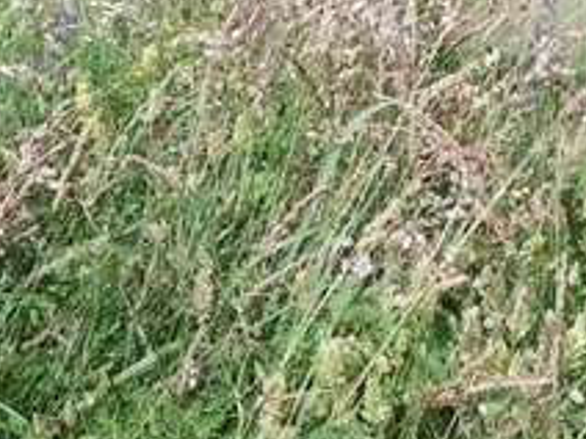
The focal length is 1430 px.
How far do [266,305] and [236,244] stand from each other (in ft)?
0.67

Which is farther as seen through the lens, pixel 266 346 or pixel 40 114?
pixel 40 114

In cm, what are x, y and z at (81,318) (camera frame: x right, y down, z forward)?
(-30, 14, 201)

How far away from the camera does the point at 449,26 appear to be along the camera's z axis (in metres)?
2.45

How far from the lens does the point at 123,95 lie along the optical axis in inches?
114

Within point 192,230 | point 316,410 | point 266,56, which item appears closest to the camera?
point 316,410

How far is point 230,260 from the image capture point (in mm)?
2262

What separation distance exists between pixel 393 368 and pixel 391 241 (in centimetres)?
20

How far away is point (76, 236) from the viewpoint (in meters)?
2.28

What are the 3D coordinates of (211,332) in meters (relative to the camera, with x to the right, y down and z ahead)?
(-0.12, 0.16, 2.06)

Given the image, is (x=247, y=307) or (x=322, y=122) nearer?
(x=247, y=307)

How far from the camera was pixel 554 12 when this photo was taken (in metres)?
3.02

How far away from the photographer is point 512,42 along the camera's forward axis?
2.84 meters

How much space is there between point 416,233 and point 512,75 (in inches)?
19.9

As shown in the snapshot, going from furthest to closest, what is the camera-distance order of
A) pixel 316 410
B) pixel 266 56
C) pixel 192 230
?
pixel 266 56
pixel 192 230
pixel 316 410

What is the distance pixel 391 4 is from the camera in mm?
2520

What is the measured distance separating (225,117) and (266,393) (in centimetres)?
82

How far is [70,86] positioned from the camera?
2.83 m

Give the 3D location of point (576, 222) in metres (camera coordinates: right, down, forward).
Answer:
(0.50, 0.01, 2.63)

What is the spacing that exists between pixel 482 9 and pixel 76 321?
4.52ft

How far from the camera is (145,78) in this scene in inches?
114

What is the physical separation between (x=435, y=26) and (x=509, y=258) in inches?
24.7

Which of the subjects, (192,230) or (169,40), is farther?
(169,40)
